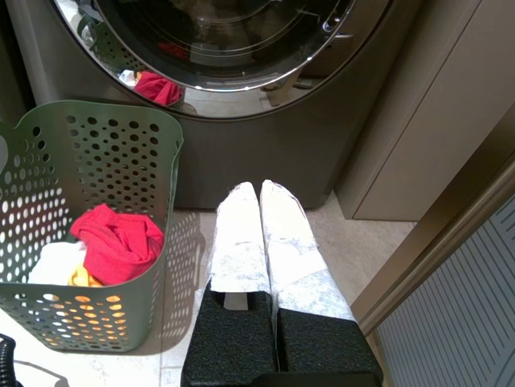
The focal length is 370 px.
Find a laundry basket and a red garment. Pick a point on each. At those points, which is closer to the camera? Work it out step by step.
Laundry basket: at (92, 151), depth ≈ 75.4 cm
Red garment: at (155, 88), depth ≈ 66.7 cm
Depths: 66.7 < 75.4
Closer to the camera: red garment
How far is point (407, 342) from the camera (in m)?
0.559
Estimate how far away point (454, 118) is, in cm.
75.2
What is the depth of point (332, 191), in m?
1.049
